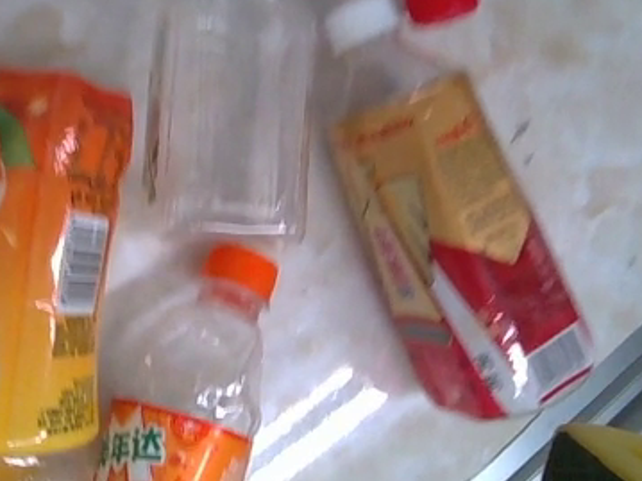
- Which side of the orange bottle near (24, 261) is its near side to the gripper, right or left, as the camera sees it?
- Right.
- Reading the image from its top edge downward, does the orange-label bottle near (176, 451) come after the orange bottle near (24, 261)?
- Yes.
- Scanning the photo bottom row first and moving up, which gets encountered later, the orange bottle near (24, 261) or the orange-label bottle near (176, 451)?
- The orange bottle.
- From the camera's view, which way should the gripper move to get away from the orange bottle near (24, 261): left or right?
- Right.
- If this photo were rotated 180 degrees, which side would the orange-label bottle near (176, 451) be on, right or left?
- Right.
